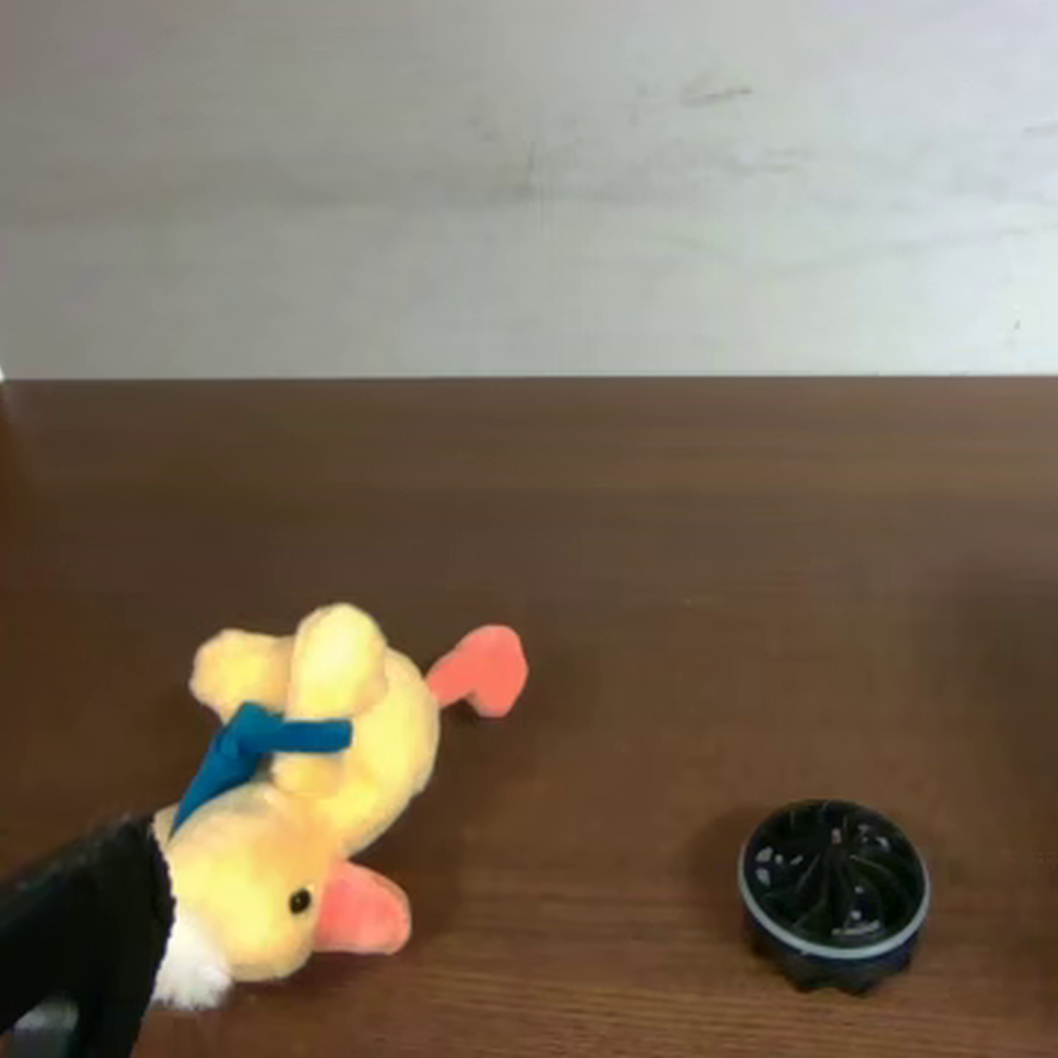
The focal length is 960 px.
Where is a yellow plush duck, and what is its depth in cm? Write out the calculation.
Location: (321, 700)
Opposite edges: (285, 975), (372, 621)
Apparent size = √((372 - 285)² + (975 - 621)²) = 365 px
Real size ≈ 9.9 cm
Distance from the camera = focal length · real size / apparent size = 960 · 9.9 / 365 = 26.0 cm
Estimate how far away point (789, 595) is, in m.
0.417
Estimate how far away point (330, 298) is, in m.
0.630
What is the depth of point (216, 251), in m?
0.624
